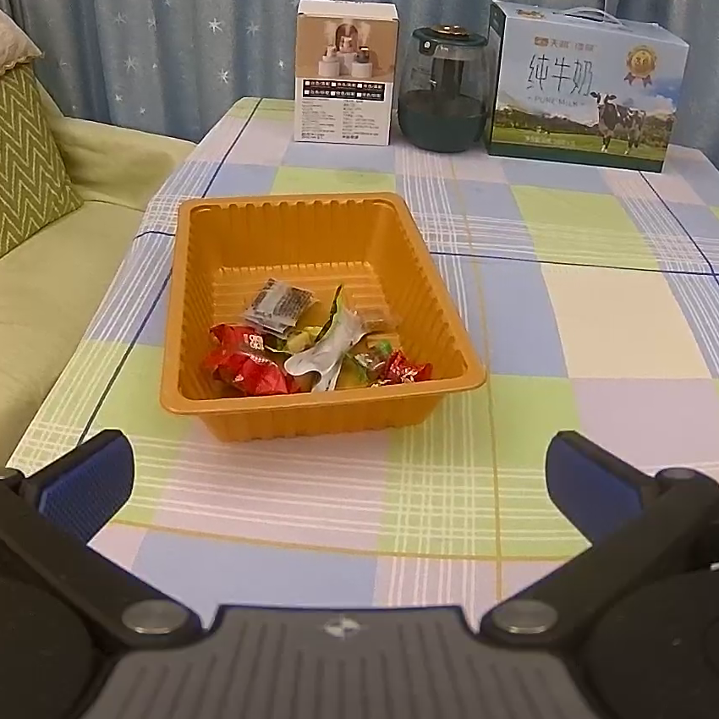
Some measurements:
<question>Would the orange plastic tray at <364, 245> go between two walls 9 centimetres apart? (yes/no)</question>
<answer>no</answer>
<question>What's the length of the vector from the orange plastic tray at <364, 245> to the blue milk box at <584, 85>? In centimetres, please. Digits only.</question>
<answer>42.6</answer>
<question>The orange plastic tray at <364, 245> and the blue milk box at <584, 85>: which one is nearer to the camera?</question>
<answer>orange plastic tray</answer>
